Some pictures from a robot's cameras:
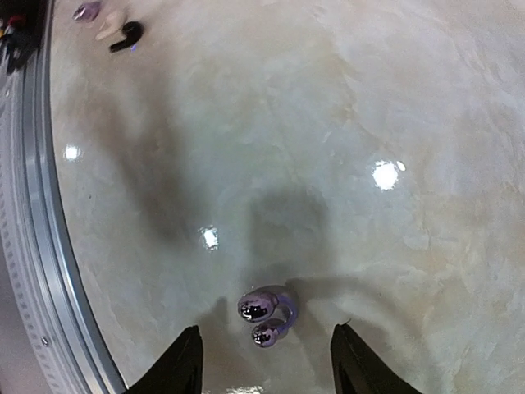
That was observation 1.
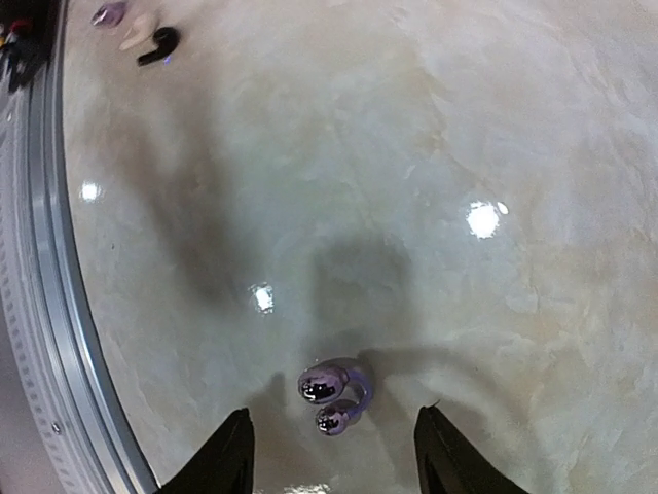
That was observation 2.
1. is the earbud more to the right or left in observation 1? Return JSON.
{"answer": "left"}
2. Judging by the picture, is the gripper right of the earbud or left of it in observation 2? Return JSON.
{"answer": "right"}
